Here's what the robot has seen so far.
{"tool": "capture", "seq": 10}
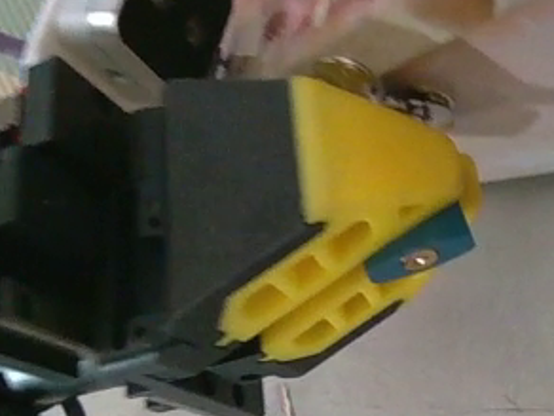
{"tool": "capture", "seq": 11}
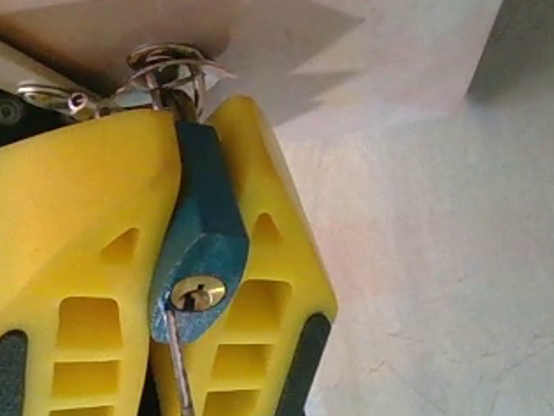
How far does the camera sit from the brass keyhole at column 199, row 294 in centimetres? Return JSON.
{"answer_cm": 9.7}

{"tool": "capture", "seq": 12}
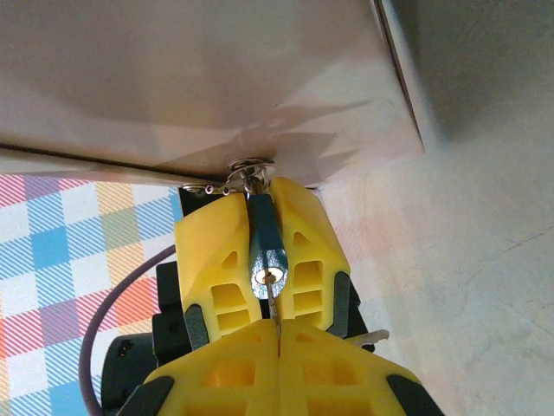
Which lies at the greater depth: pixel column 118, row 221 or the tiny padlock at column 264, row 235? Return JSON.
{"answer": "pixel column 118, row 221"}

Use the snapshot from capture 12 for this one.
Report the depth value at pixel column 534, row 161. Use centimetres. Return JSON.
{"answer_cm": 13.6}

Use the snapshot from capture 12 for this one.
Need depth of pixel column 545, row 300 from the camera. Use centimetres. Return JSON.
{"answer_cm": 15.1}

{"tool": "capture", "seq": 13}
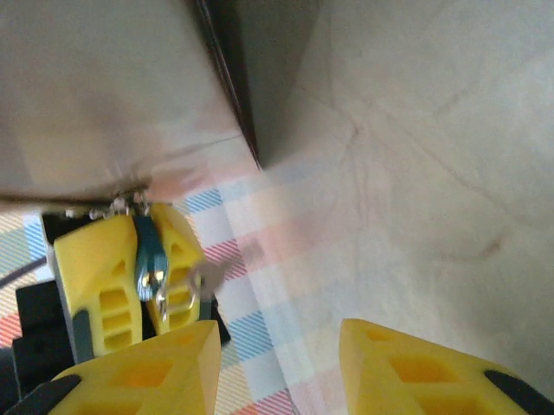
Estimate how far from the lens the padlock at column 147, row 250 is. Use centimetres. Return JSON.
{"answer_cm": 12.3}

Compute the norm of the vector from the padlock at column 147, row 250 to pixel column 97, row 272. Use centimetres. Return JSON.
{"answer_cm": 1.9}

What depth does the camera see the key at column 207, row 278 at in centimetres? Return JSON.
{"answer_cm": 15.2}

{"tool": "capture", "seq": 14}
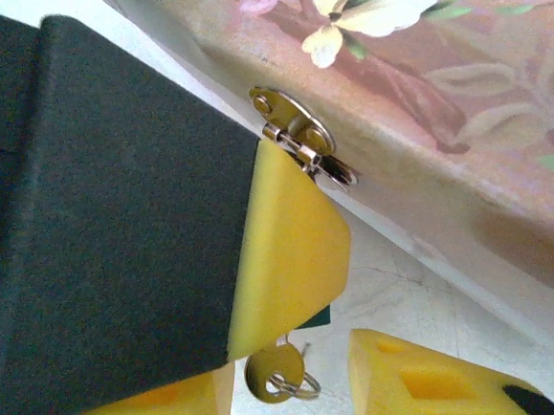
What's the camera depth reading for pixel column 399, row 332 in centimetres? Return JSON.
{"answer_cm": 16.6}

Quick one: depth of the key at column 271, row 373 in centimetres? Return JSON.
{"answer_cm": 8.4}

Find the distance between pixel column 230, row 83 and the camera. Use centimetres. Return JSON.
{"answer_cm": 10.3}

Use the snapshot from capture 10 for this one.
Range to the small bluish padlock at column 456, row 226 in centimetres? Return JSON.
{"answer_cm": 15.7}

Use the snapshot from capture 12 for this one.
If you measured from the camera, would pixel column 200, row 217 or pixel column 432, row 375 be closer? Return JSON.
{"answer": "pixel column 200, row 217"}

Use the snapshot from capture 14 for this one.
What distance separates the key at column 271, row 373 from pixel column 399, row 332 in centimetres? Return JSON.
{"answer_cm": 10.1}

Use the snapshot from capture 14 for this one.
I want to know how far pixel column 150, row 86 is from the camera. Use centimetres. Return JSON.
{"answer_cm": 5.4}

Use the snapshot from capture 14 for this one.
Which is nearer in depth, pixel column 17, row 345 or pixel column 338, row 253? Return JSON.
{"answer": "pixel column 17, row 345"}

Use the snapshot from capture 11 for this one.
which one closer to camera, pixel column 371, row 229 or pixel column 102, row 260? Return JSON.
{"answer": "pixel column 102, row 260"}

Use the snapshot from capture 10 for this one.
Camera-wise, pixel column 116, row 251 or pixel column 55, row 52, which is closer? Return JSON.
{"answer": "pixel column 116, row 251"}

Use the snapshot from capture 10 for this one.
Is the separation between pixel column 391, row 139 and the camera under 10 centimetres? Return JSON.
{"answer": false}

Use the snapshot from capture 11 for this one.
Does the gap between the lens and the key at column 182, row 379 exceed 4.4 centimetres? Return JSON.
{"answer": true}

